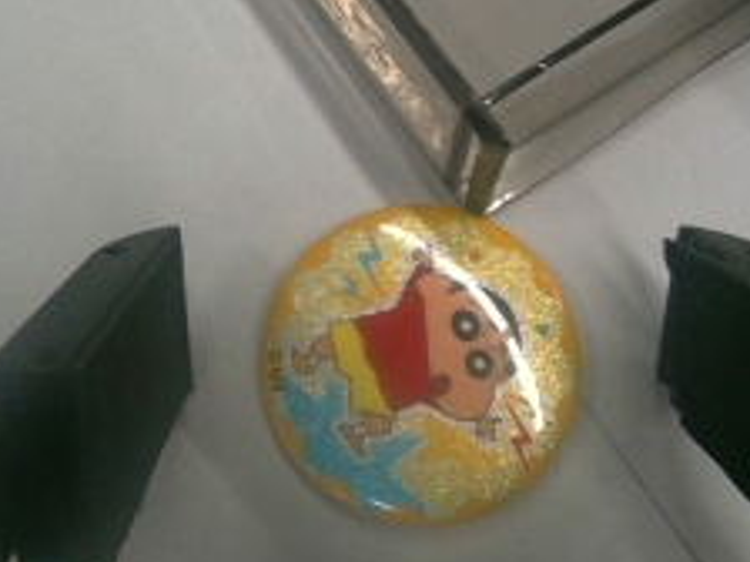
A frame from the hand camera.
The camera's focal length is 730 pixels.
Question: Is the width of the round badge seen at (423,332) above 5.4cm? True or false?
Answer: False

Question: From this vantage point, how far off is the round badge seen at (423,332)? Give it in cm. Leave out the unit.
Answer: 9.8

